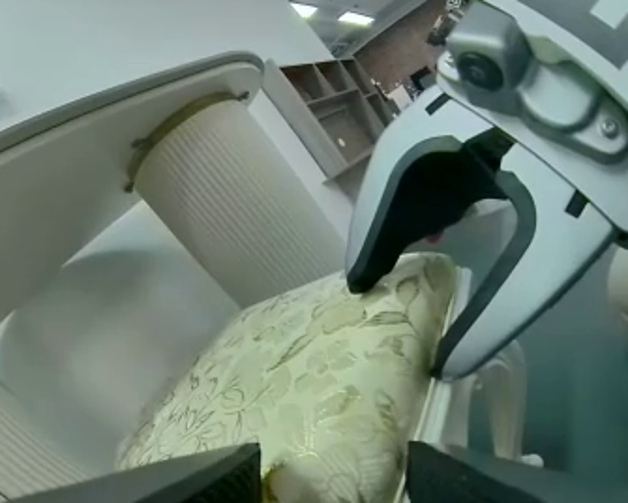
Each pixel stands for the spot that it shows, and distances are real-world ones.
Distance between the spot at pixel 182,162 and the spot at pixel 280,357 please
45 centimeters
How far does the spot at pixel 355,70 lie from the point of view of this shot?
173 centimeters
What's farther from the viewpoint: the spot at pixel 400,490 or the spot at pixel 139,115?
the spot at pixel 139,115
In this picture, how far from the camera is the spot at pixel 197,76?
42 centimeters
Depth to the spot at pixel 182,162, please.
48 centimeters
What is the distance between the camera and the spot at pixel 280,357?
14 centimeters
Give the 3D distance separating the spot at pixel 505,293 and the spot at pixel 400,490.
8 centimeters
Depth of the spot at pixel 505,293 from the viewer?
9 centimeters
